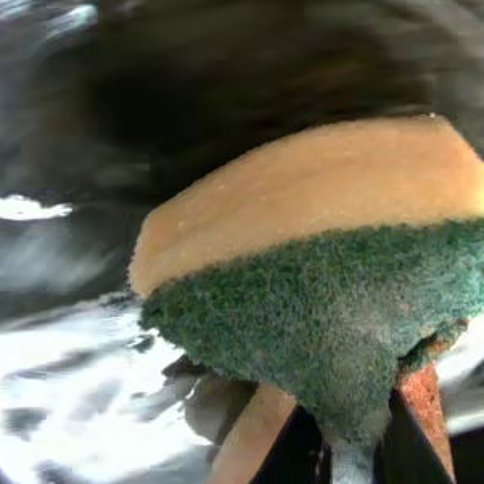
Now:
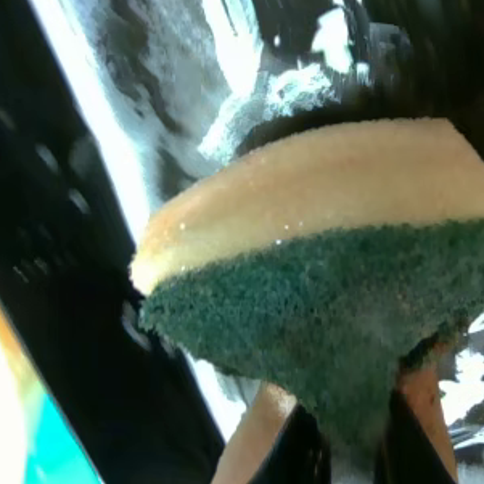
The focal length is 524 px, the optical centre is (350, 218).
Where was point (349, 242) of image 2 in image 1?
moved
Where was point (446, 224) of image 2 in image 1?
moved
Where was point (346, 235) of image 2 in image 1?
moved
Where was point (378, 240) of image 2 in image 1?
moved
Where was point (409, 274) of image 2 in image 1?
moved
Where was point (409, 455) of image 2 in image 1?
on the gripper
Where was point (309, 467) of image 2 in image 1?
on the gripper
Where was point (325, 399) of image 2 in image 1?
on the gripper
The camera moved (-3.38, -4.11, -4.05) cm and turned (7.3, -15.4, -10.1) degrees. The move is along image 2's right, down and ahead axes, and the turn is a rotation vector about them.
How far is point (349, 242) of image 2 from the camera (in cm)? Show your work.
Match in image 1: it moved, so can't triangulate
Depth by eye ≈ 7.1 cm
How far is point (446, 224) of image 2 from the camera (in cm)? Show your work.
Match in image 1: it moved, so can't triangulate
Depth by eye ≈ 7.4 cm
